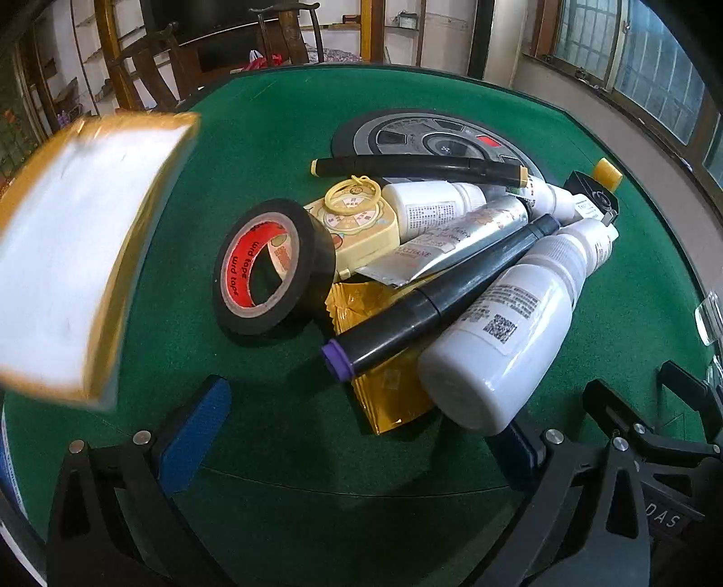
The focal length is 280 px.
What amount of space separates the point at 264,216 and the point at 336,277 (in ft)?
0.16

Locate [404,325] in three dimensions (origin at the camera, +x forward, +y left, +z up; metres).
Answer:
(0.094, -0.020, -0.010)

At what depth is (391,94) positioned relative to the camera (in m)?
0.32

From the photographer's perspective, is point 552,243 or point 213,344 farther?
point 213,344

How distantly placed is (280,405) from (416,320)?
0.234ft

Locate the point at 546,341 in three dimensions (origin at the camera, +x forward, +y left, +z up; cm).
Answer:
(7.4, -6.6, -1.4)

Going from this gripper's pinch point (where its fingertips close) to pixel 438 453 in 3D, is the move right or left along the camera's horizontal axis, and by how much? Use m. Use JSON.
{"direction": "right", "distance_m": 0.041}

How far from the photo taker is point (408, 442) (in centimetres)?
10.7

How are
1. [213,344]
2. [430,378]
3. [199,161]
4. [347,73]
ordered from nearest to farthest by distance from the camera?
[430,378]
[213,344]
[199,161]
[347,73]

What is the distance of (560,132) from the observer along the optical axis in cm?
31.8

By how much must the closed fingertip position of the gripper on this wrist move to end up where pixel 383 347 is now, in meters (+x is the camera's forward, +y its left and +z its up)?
(-0.039, -0.012, 0.018)

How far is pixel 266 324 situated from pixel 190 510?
0.10 m

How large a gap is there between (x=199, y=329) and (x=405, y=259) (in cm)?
11.3

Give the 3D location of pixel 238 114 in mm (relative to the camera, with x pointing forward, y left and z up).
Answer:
(300, 147, 249)

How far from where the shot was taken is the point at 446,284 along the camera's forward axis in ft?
0.34

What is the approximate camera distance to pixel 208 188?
0.21m

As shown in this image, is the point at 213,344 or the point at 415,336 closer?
the point at 415,336

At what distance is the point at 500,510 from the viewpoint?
0.09 m

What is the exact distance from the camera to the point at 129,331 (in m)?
0.14

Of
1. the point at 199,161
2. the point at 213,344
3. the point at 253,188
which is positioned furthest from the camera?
the point at 199,161

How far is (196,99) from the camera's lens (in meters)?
0.39

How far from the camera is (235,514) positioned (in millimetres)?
88

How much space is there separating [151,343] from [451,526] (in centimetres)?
18.2

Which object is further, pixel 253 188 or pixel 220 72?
pixel 220 72

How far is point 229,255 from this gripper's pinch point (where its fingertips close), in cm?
8.2

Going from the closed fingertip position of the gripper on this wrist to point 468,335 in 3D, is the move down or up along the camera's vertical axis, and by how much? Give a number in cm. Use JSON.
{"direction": "up", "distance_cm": 2.4}

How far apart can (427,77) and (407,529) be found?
0.64m
